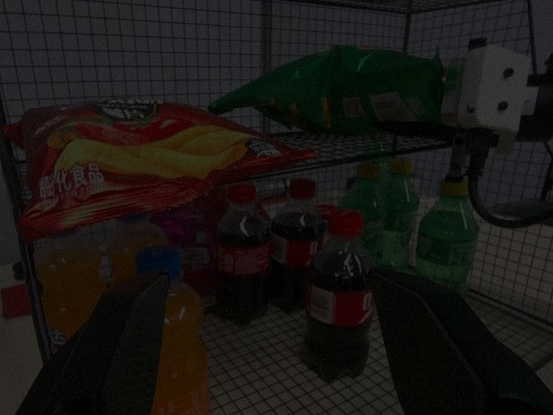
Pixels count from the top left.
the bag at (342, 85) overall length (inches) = 6.3
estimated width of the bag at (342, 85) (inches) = 2.6
